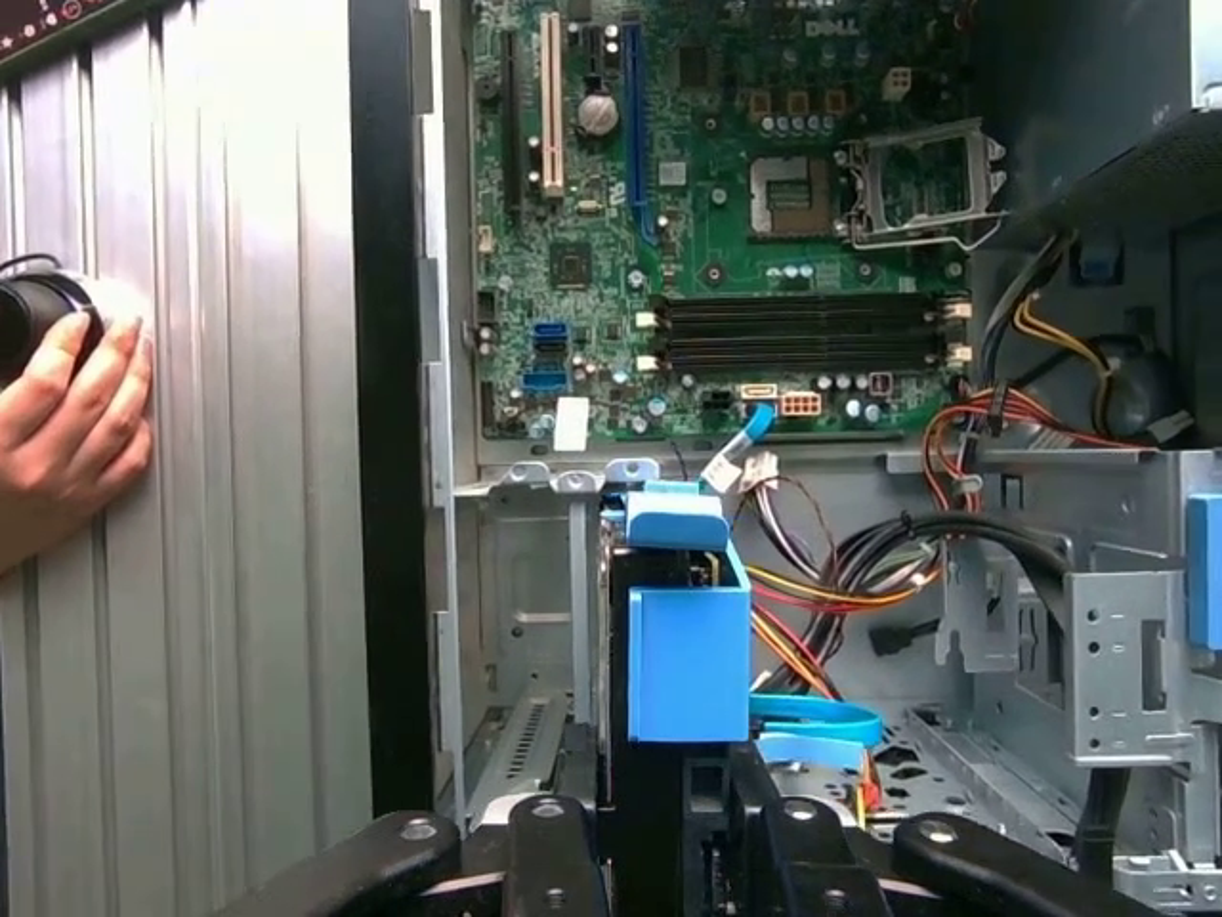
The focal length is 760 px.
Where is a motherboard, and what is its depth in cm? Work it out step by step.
Position in the image: (732, 195)
Endpoints: (476, 220), (990, 220)
Size in pixels = 990 - 476 = 514 px
Actual size ≈ 24.5 cm
Depth = focal length × actual size / size in pixels = 760 × 24.5 / 514 = 36.2 cm
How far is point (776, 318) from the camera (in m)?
0.37
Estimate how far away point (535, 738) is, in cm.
33.0
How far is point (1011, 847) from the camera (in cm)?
10.0
